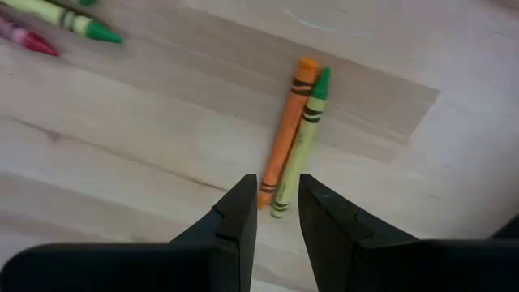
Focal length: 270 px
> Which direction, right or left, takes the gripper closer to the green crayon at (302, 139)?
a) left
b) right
b)
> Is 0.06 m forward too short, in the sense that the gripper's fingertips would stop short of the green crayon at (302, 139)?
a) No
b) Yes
a)
